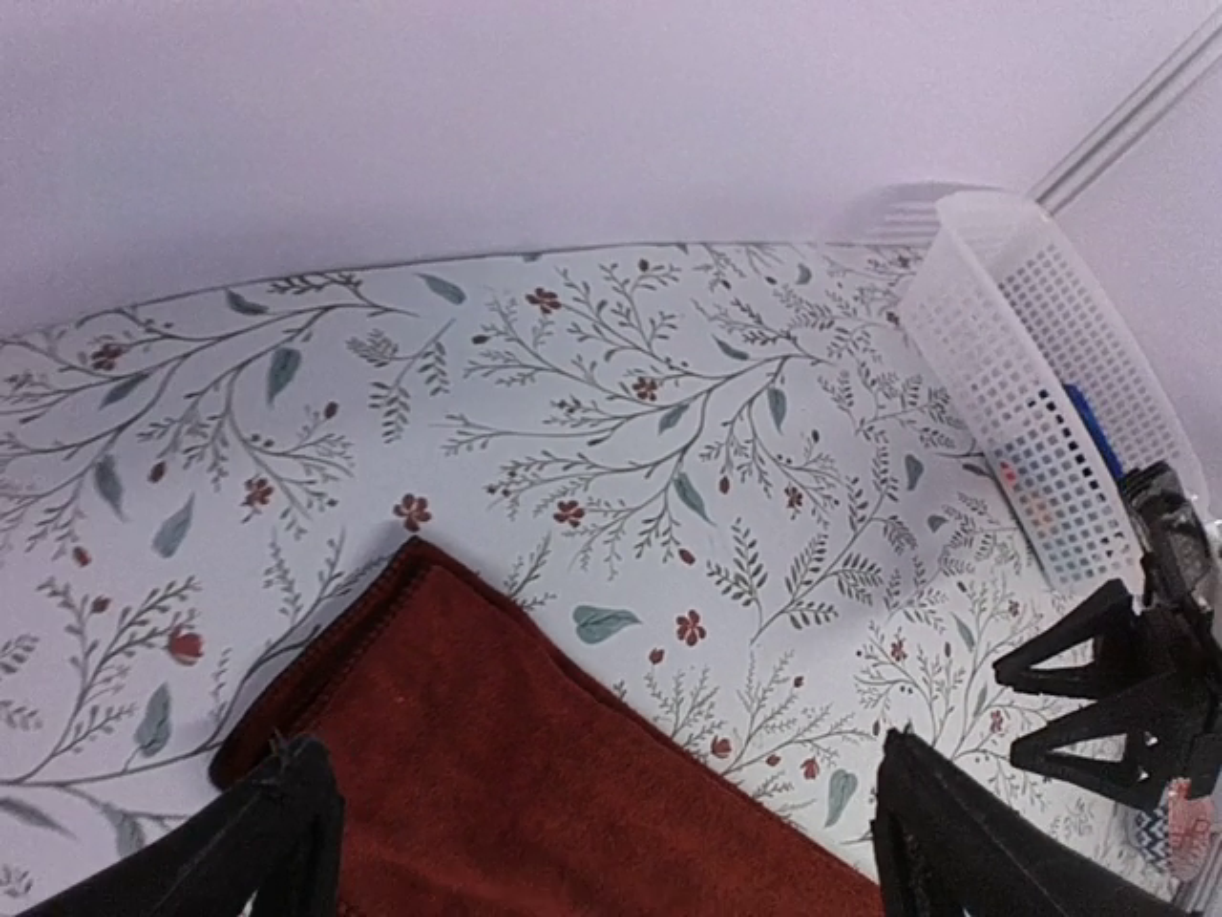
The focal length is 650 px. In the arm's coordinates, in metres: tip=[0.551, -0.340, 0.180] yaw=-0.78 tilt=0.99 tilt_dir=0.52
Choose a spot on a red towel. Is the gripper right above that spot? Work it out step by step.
Red towel: pixel (506, 791)
Where the gripper would land: (450, 766)
Error right in the picture ~ 0.023 m
Error up in the picture ~ -0.009 m
Picture right, in the arm's axes = (cos(yaw), sin(yaw)) = (cos(-0.78), sin(-0.78)) = (0.711, -0.703)
Picture up, in the arm's axes = (-sin(yaw), cos(yaw)) = (0.703, 0.711)
Move = error right * picture right + error up * picture up = 0.023 * (0.711, -0.703) + (-0.009) * (0.703, 0.711) = (0.010, -0.023) m
New position = tip + move = (0.551, -0.340) + (0.010, -0.023) = (0.561, -0.363) m
Distance to move = sqrt(0.010**2 + (-0.023)**2) = 0.025 m
Lined up (within 0.02 m)? 0.025 >= 0.02, so no
